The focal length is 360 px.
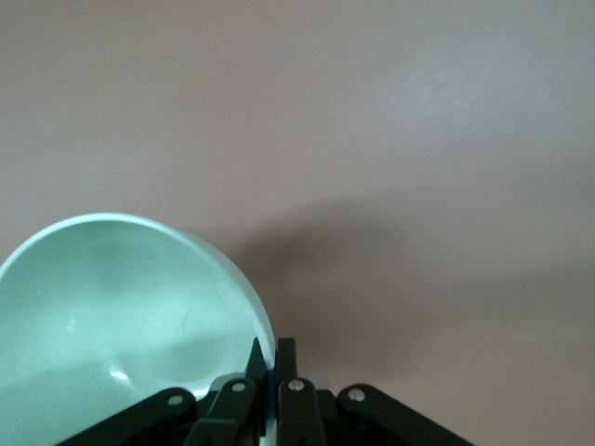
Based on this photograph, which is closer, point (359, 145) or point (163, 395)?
point (163, 395)

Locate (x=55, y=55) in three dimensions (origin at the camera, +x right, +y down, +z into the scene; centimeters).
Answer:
(-18.0, -12.5, 26.2)

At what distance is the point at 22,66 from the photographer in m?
0.27

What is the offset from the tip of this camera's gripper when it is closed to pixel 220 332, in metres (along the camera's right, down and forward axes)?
(-0.029, -0.005, 0.018)

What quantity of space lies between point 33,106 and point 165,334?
0.21 meters

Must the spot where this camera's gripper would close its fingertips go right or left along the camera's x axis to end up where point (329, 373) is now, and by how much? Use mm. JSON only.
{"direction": "right", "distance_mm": 33}

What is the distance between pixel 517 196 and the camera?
23.6 cm

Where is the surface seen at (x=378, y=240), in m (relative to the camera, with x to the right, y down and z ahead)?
(0.055, 0.011, 0.252)

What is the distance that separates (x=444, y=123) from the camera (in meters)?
0.24

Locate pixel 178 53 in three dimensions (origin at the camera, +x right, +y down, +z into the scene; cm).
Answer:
(-8.5, -12.1, 25.1)

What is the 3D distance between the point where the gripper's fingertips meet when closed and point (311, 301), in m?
0.10

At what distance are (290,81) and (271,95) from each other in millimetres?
16

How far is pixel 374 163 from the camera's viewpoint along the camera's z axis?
245 millimetres

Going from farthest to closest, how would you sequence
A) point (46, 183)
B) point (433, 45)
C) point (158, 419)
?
point (46, 183)
point (433, 45)
point (158, 419)

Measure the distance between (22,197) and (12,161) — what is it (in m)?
0.03

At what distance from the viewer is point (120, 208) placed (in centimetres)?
27.1

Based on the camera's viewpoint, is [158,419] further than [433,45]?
No

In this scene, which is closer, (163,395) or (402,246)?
(163,395)

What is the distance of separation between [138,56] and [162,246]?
16.4cm

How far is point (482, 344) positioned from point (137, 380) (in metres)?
0.22

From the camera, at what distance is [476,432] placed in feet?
0.85

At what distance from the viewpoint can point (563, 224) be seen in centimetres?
23.5

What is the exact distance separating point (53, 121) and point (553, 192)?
35.9 cm

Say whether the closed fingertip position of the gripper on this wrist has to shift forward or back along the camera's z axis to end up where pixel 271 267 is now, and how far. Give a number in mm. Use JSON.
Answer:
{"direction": "forward", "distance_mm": 99}

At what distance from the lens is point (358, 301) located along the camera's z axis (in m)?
0.26

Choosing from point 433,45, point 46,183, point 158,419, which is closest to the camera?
point 158,419

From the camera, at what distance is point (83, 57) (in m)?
0.26
